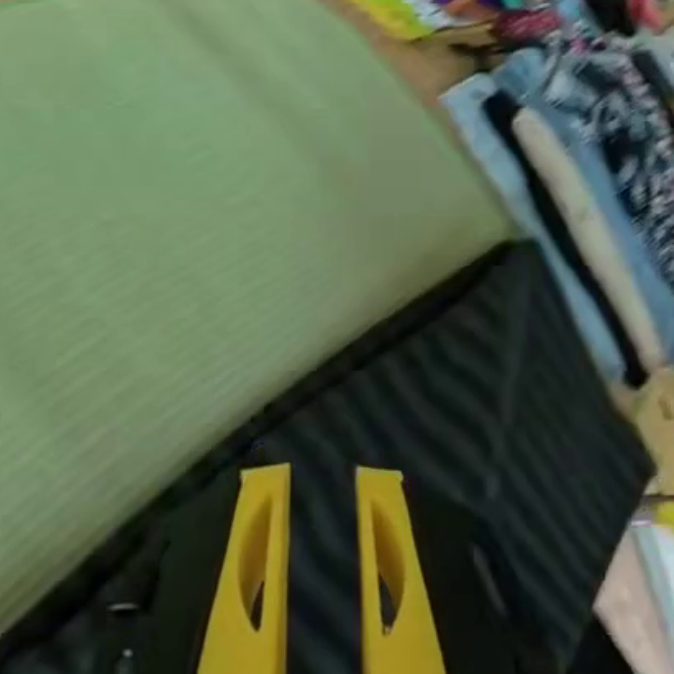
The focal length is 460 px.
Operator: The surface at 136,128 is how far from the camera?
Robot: Estimated at 293 mm.
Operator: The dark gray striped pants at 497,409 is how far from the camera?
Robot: Estimated at 316 mm.
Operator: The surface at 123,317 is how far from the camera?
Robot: Estimated at 243 mm.
